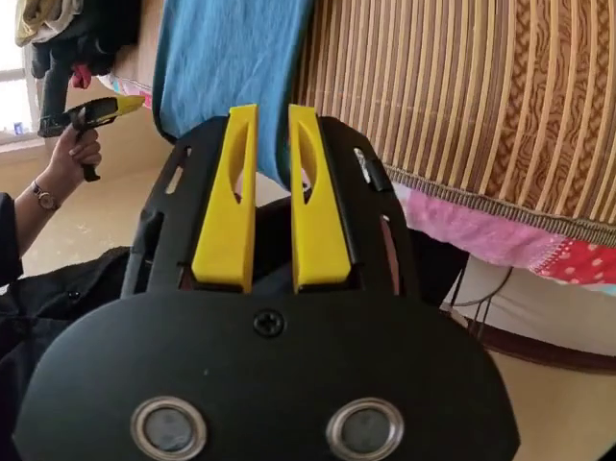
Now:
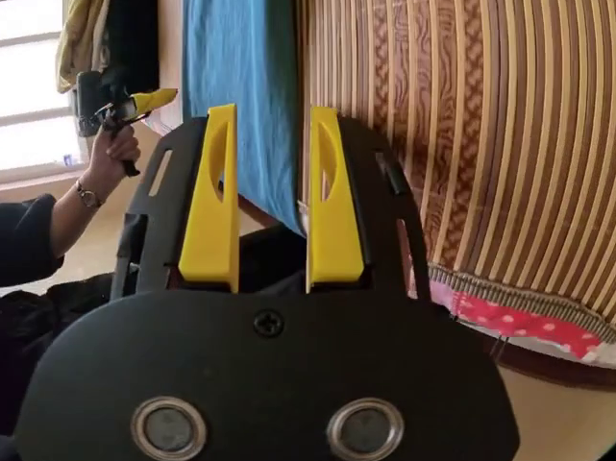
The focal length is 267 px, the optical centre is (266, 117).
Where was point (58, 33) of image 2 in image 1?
out of view
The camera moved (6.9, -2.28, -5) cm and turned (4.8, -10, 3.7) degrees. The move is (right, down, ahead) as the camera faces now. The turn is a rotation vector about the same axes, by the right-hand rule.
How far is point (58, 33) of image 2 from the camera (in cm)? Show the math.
In image 1: out of view, so can't triangulate
Estimated depth ≈ 140.8 cm
